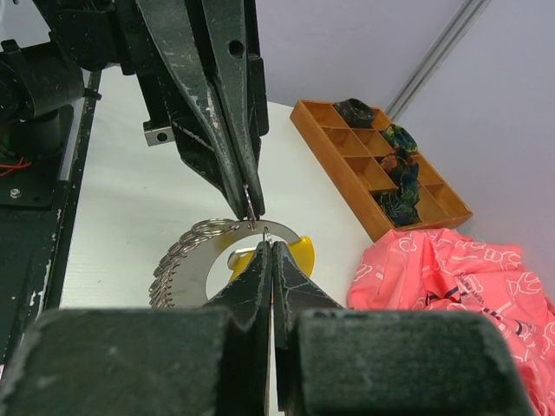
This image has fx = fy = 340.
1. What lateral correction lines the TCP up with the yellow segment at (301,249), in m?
Looks like 0.015 m right.
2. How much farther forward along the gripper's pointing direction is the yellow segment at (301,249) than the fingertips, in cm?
Close to 1.9 cm.
